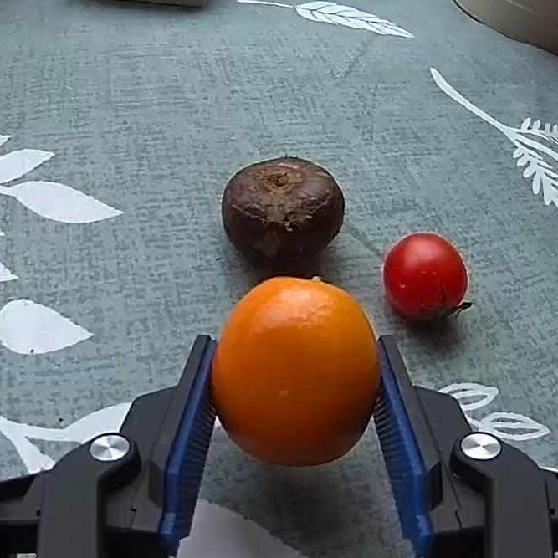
**Can you tell whether the orange at (298, 360) is farther from the camera or closer to it than the red cherry tomato at (423, 273)?**
Closer

**left or right: which way must the red cherry tomato at (423, 273) shift to be centred horizontally in the frame?**
Left

**In the image, is the orange at (298, 360) up or down from the red cherry tomato at (423, 273)?**
Down

**I'm trying to figure out the layout here. Is the orange at (298, 360) on the left or the right of the red cherry tomato at (423, 273) in the photo?**
Left

**Fingers open to 4 cm. Is the red cherry tomato at (423, 273) narrow enough for them? True or false?**
True

**Would you say the orange at (298, 360) is wider than 2 cm? True or false?**
True

